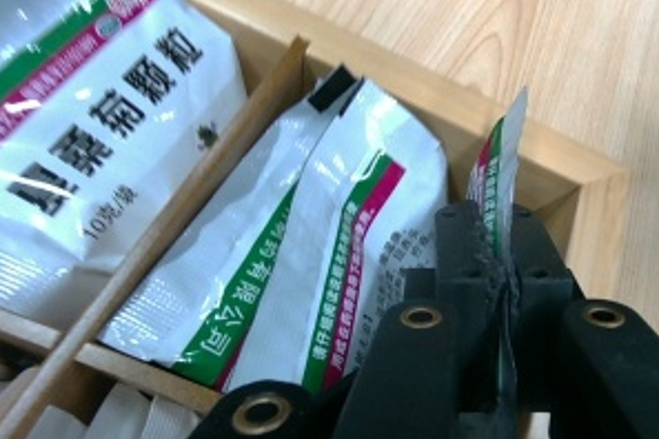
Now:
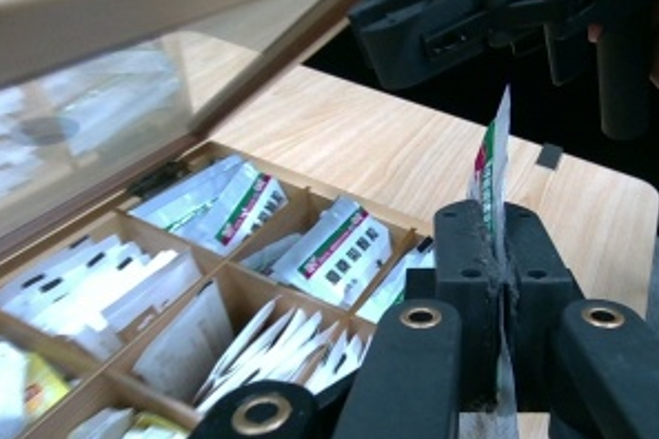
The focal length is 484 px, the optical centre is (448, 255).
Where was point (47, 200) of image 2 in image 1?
out of view
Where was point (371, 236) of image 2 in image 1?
[179, 56]
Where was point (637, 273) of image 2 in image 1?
out of view
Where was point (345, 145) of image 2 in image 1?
out of view
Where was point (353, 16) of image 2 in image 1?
out of view
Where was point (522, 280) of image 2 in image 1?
moved
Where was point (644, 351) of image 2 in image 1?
on the gripper
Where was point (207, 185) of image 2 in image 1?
out of view
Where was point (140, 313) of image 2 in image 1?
out of view
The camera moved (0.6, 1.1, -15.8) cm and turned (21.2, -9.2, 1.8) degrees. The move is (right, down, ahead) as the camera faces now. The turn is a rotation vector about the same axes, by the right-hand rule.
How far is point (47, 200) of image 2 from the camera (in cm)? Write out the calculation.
In image 1: out of view, so can't triangulate
Estimated depth ~ 21.8 cm
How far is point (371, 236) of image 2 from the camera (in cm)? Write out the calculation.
In image 1: (179, 56)
Lens distortion: small
Corrected for the turn = (179, 56) rotated by (-21.2, 9.2, -1.8) degrees = (285, 258)
Parallax in x = 285 - 371 = -86 px
Pixels from centre = 285 - 448 = -163 px
Depth = (focal length * move right - pixels from centre * move ahead) / parallax = (484 * 0.6 - (-163) * (-15.8)) / (-86) = (290.4 - 2575.4) / (-86) = -2285 / (-86) = 26.6 cm
